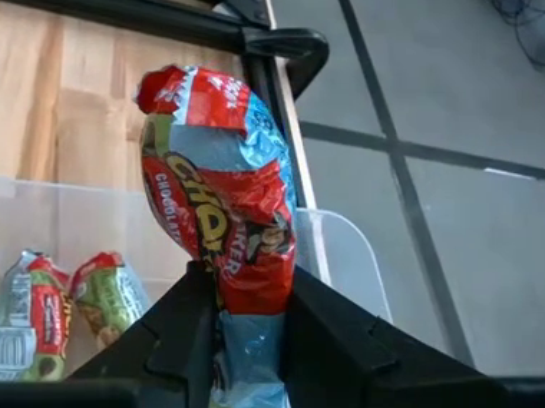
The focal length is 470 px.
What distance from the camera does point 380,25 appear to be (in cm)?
227.9

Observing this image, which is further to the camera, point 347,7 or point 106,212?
point 347,7

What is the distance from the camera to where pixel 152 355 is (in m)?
0.062

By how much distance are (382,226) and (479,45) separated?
1.540 m

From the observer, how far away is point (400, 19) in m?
2.387

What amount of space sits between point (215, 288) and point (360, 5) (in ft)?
7.982

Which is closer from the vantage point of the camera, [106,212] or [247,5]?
[106,212]

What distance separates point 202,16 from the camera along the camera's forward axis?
0.360m

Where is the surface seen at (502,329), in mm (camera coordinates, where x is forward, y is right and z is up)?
(1666, 757, -421)

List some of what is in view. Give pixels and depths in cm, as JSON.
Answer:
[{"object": "red-wrapped granola bar", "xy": [218, 216], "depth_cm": 8.8}]

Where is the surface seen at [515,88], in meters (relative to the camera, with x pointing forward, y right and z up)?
(2.580, 1.229, 0.595)

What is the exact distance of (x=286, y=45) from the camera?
0.371 m

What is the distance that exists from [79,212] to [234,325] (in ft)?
0.631

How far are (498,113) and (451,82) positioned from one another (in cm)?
27.9

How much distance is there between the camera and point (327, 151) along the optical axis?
1688mm

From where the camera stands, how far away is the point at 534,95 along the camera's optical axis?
264.4cm

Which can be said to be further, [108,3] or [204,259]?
[108,3]

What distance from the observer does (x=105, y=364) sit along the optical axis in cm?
5.9
